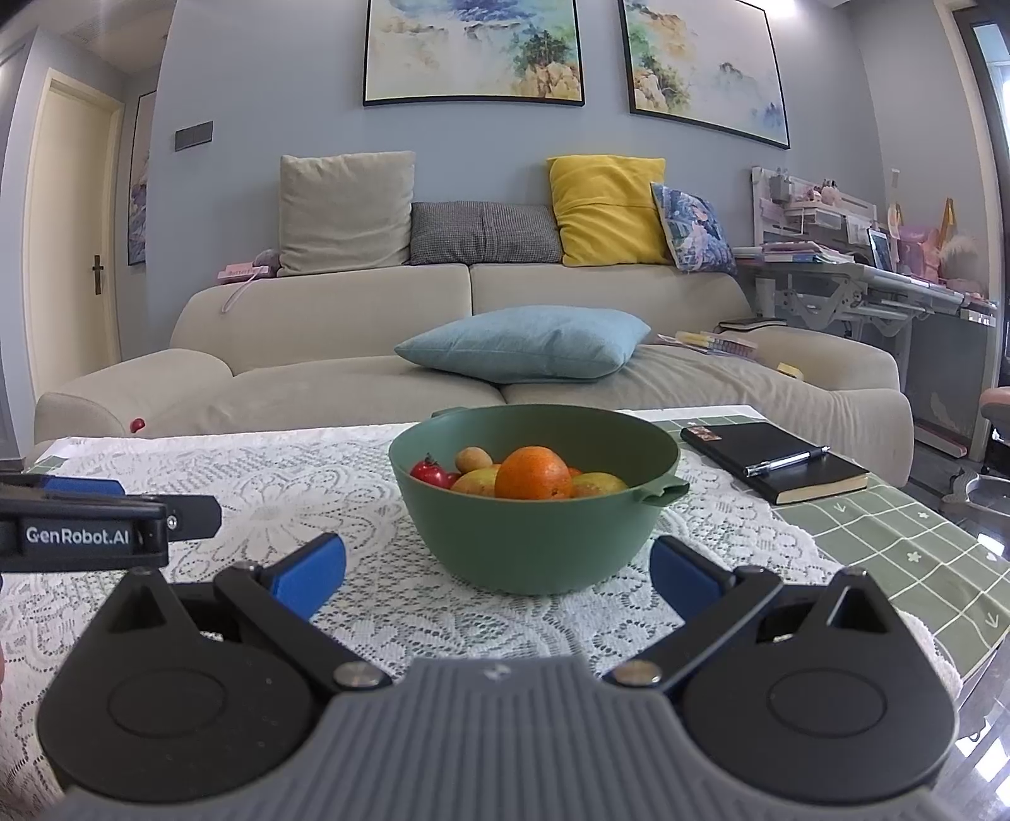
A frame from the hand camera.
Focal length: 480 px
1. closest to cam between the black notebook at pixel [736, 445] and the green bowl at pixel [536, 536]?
The green bowl
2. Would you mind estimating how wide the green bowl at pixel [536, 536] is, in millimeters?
About 162 millimeters
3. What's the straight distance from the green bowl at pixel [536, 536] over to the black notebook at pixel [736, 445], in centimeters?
About 36.5 centimeters
